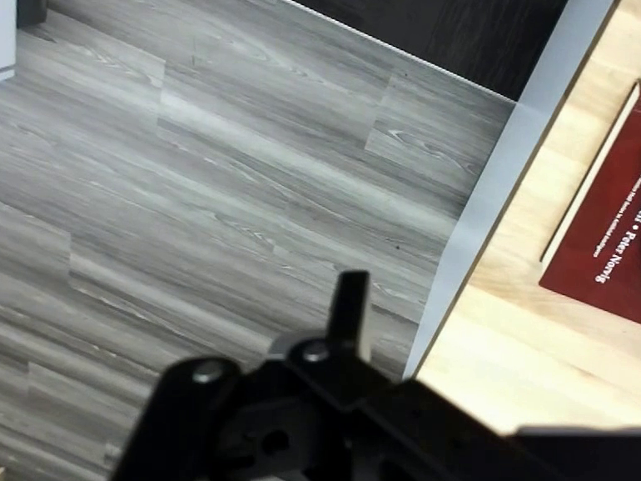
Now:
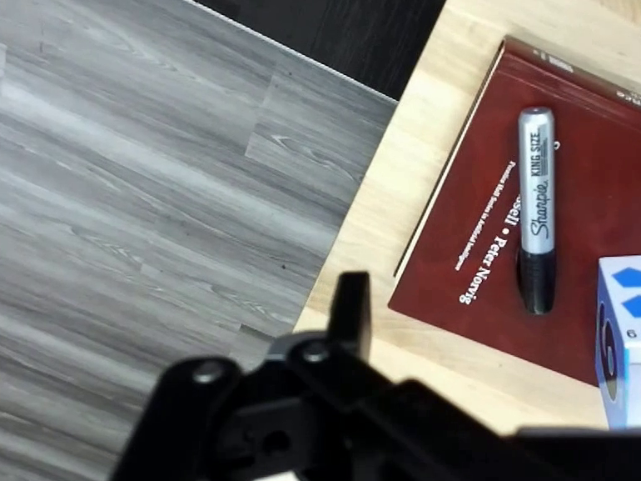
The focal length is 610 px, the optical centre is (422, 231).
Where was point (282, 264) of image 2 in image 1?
[396, 245]
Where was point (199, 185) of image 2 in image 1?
[324, 176]
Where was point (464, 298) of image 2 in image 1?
[599, 278]
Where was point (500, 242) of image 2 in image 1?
[631, 235]
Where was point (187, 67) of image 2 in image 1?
[316, 72]
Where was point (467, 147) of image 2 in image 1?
[607, 164]
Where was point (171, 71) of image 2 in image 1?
[302, 76]
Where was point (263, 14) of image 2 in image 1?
[383, 23]
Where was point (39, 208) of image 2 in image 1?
[189, 198]
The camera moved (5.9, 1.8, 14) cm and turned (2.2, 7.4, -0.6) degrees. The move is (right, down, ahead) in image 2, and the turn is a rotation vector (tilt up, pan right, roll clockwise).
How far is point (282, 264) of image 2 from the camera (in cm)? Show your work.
Match in image 1: (396, 245)
Lens distortion: small
Without the rotation = (396, 245) rotated by (-2.2, -7.4, 0.6) degrees = (316, 268)
Shift in x = 316 - 282 = 34 px
Pixels from centre = 316 - 422 = -106 px
Depth = (focal length * move right - pixels from centre * move ahead) / shift = (610 * 5.9 - (-106) * 14) / 34 = (3599 - (-1484)) / 34 = 5083 / 34 = 149.5 cm
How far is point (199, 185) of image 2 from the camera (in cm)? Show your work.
Match in image 1: (324, 176)
Lens distortion: small
Without the rotation = (324, 176) rotated by (-2.2, -7.4, 0.6) degrees = (242, 197)
Shift in x = 242 - 199 = 43 px
Pixels from centre = 242 - 422 = -180 px
Depth = (focal length * move right - pixels from centre * move ahead) / shift = (610 * 5.9 - (-180) * 14) / 43 = (3599 - (-2520)) / 43 = 6119 / 43 = 142.3 cm
